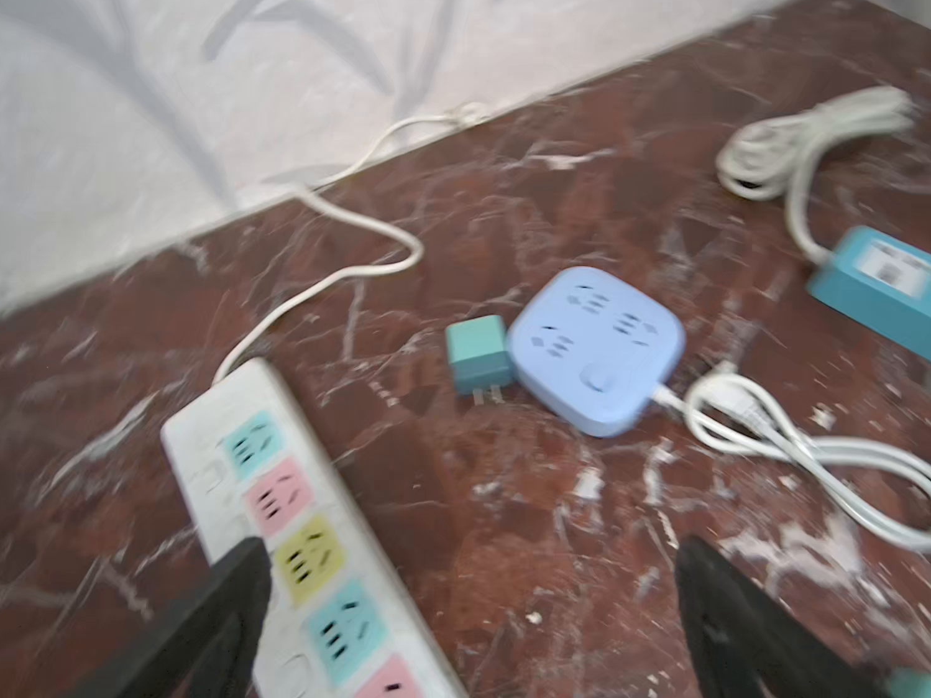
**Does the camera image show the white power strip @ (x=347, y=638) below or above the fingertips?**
Below.

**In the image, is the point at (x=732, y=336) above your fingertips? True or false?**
True.

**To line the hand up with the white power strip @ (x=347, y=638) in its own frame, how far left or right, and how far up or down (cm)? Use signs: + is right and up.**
[-6.4, -14.8]

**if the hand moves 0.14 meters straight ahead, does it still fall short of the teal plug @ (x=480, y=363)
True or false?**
True.

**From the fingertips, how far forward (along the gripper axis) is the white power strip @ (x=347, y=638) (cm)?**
6.6

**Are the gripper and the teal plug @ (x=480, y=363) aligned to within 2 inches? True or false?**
False.

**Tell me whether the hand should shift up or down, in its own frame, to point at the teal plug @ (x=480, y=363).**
down

